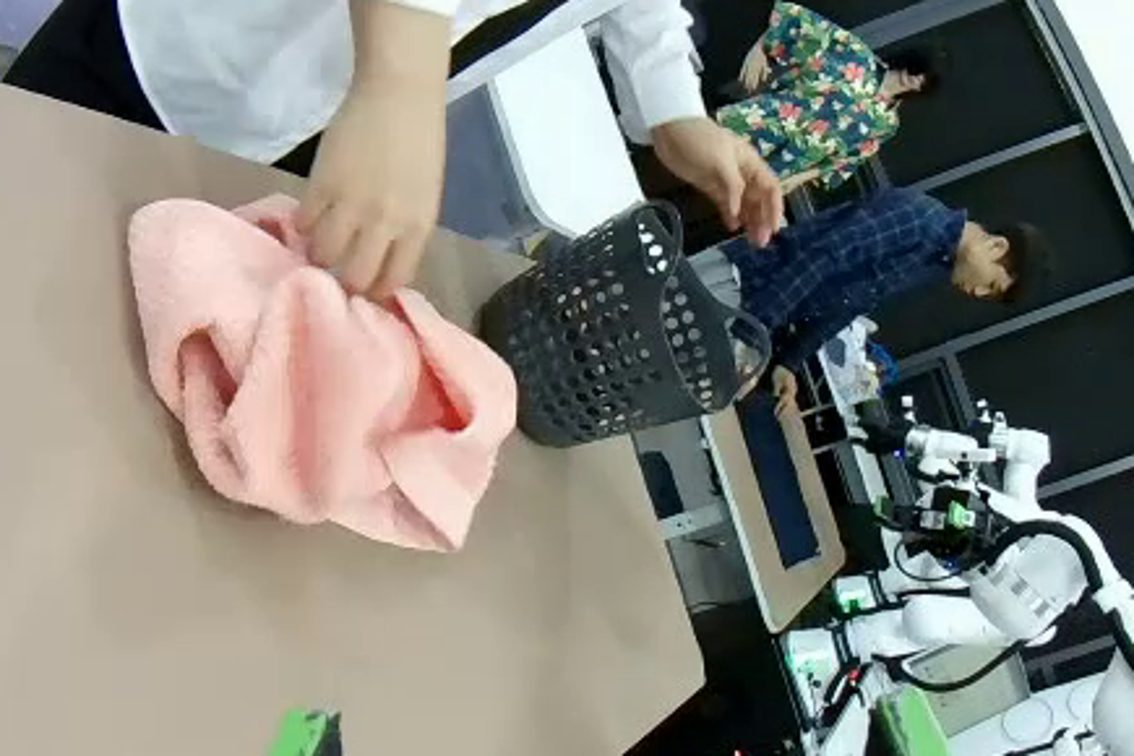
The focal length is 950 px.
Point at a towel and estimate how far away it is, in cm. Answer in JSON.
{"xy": [332, 407], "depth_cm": 56.4}
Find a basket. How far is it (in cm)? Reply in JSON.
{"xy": [616, 342], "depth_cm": 90.5}
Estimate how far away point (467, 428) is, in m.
0.67
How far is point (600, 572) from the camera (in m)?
1.07
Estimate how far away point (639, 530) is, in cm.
121.7
